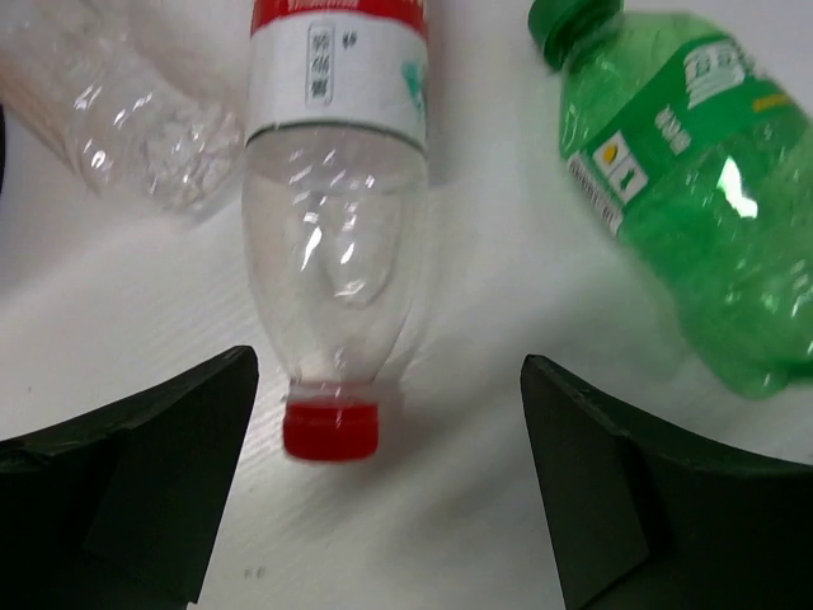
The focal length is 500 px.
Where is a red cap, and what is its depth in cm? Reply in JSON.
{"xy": [323, 431], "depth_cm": 15.6}
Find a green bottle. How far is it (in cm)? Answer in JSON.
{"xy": [687, 146], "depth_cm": 13.9}
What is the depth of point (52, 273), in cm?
21.7
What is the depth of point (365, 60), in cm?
15.0
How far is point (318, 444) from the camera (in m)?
0.16
